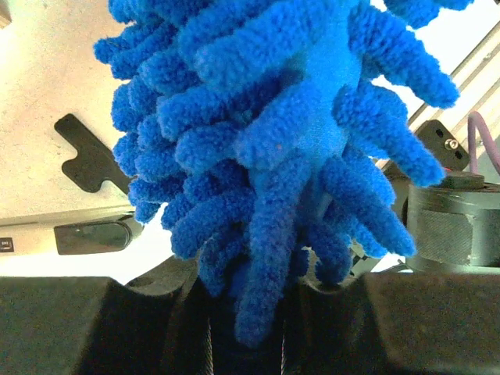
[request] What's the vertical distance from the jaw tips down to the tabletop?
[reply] I'd estimate 17.2 centimeters.
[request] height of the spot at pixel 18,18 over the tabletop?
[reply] It's 0.0 centimeters up.
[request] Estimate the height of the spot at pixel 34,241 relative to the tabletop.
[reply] It's 4.4 centimeters up.
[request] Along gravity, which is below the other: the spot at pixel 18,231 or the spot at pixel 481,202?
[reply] The spot at pixel 18,231 is lower.
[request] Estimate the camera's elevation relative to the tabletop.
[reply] The camera is at 31.7 centimeters.
